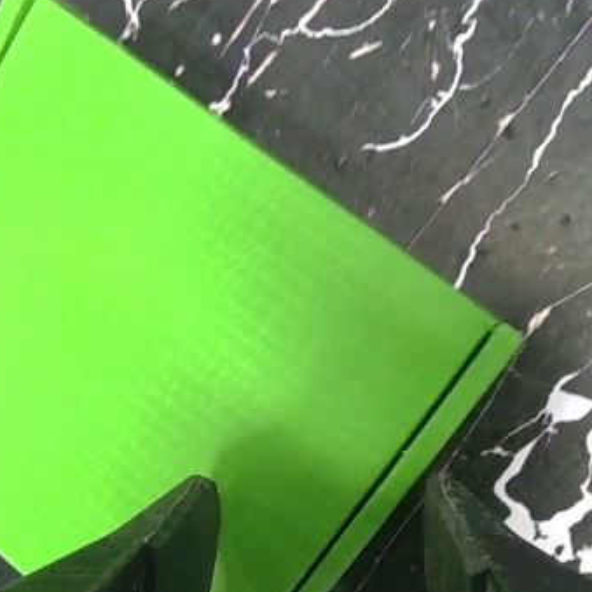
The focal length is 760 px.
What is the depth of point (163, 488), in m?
0.157
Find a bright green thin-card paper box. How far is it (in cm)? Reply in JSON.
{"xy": [182, 325], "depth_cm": 15.4}
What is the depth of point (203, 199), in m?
0.151
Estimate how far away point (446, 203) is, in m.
0.165
